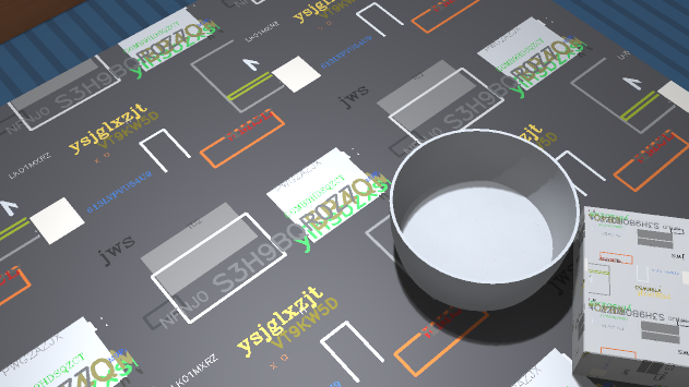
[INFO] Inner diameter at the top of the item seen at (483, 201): 15 cm
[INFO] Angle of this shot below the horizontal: 54 degrees
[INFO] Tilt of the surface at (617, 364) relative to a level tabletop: 90 degrees
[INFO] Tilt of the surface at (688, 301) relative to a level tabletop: 0 degrees
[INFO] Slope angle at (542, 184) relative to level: 82 degrees
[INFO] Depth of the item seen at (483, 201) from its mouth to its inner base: 6 cm
